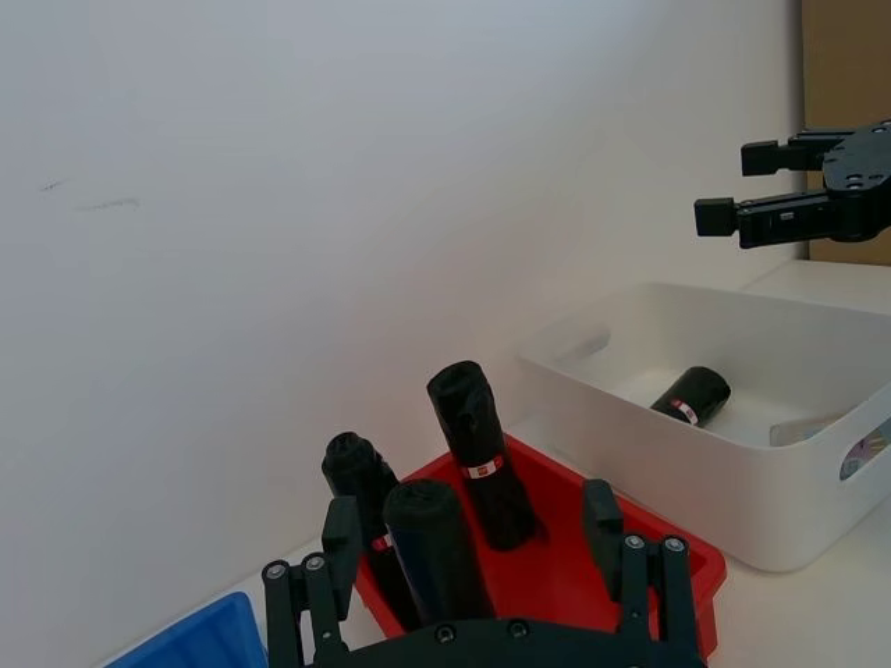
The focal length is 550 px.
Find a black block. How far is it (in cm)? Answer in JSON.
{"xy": [433, 549], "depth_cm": 27.4}
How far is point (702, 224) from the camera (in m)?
0.284
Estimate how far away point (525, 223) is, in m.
0.591
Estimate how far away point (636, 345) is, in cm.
62.1
